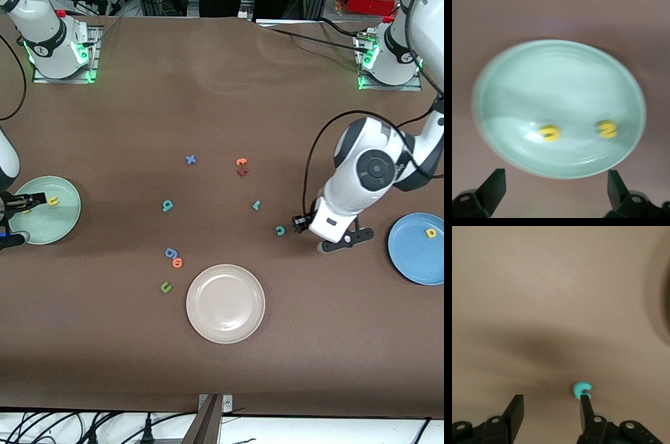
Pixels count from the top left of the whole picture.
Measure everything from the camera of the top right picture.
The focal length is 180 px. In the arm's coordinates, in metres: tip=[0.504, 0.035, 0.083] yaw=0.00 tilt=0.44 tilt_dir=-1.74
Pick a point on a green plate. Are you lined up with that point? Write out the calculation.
Green plate: at (560, 77)
Going straight down, the gripper lands at: (565, 121)
Offset right in the image ≈ -0.004 m
Offset up in the image ≈ 0.064 m
Image right, in the arm's axes = (cos(yaw), sin(yaw)) = (cos(0.00), sin(0.00)) = (1.000, 0.000)
Image up, in the arm's axes = (-sin(yaw), cos(yaw)) = (0.000, 1.000)
Move = offset right · image right + offset up · image up = -0.004 · (1.000, 0.000) + 0.064 · (0.000, 1.000) = (-0.004, 0.064) m
Goal = tip + move = (0.504, 0.035) + (-0.004, 0.064) = (0.500, 0.099) m
Length of the move = √((-0.004)² + 0.064²) = 0.064 m
Lined up (within 0.02 m)? 0.064 ≥ 0.02, so no
